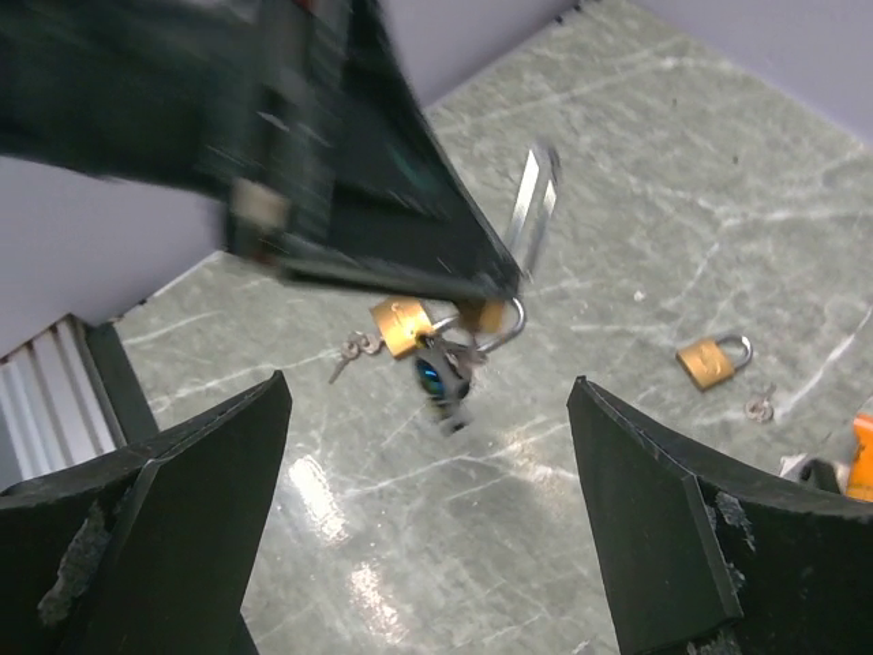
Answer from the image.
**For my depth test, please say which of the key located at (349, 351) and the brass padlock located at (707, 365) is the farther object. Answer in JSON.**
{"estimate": "key"}

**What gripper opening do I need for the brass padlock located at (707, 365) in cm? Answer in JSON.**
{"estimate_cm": 3.5}

